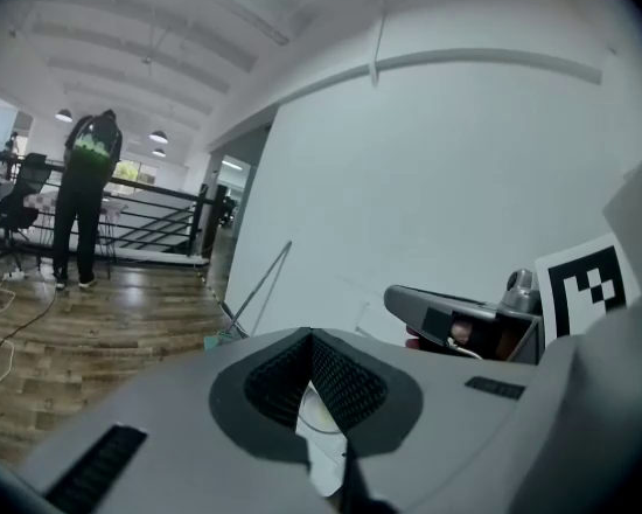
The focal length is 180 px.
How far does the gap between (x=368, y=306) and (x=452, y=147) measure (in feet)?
2.39

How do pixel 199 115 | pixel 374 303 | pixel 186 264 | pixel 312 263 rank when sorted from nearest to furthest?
1. pixel 374 303
2. pixel 312 263
3. pixel 186 264
4. pixel 199 115

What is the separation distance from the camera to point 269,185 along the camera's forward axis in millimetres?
1251

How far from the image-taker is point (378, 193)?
0.73 m

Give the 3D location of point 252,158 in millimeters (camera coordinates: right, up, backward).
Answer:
(-1617, 2355, -3641)

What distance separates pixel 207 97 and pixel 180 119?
1.62 metres

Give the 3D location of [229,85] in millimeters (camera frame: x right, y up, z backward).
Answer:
(-1837, 3501, -2379)

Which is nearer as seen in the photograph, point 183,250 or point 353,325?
point 353,325

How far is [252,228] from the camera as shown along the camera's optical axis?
4.389ft

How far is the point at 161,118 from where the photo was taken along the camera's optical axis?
2.95 metres

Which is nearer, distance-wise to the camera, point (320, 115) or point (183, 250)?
point (320, 115)

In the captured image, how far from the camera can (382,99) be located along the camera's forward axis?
70.5cm

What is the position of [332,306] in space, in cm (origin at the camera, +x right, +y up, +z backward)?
(5.5, -24.0, -84.0)

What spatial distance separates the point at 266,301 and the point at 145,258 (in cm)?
186.5

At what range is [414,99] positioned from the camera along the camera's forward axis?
603 millimetres

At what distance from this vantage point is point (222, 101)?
272.1 cm

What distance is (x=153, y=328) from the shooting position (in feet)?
3.10

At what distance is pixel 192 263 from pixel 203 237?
0.41m

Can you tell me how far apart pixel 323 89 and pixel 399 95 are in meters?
0.64

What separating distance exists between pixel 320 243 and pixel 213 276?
191.7 centimetres

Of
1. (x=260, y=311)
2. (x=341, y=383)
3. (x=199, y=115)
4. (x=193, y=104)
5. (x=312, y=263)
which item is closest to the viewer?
(x=341, y=383)

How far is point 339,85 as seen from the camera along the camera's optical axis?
2.897 feet

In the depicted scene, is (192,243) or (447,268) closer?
(447,268)
